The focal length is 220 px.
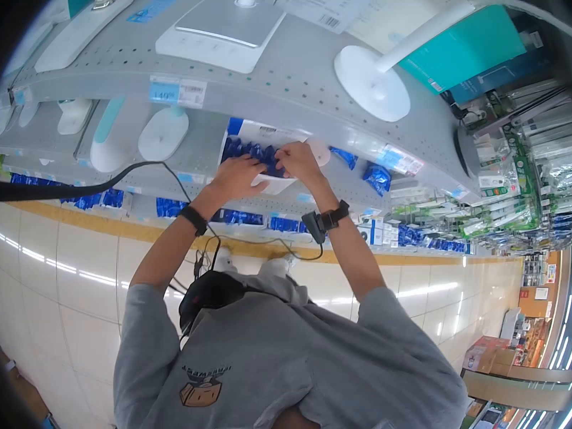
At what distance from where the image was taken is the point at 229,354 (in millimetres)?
258

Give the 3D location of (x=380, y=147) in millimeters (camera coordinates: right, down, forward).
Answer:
(150, -108, 320)

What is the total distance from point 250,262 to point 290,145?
985 millimetres

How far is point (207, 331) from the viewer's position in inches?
12.94

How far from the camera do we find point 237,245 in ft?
4.861

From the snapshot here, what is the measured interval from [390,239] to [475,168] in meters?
1.235

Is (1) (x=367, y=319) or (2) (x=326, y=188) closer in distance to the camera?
(1) (x=367, y=319)

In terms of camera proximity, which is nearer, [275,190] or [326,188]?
[326,188]

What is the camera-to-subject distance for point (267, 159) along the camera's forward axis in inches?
22.58

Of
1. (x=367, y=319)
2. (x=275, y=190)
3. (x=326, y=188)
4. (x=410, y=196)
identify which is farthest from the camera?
(x=410, y=196)

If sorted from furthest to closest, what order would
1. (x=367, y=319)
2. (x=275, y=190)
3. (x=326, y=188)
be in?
(x=275, y=190) → (x=326, y=188) → (x=367, y=319)

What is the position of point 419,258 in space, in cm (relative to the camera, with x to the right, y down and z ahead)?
(134.9, 45.1, 192.3)

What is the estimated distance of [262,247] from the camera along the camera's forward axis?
4.999 feet

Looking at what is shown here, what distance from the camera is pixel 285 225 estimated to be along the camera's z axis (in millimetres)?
1235

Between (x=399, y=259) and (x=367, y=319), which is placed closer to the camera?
(x=367, y=319)

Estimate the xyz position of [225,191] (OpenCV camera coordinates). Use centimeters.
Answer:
(-12.4, -4.7, 43.5)

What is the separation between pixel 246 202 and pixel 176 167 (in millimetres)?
449

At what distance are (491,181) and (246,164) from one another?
773mm

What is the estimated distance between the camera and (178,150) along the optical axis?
1.873ft

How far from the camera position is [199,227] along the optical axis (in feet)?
1.282

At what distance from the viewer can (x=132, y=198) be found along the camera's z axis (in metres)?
1.032

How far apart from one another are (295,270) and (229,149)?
5.130 feet

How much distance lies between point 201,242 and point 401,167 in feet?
4.276
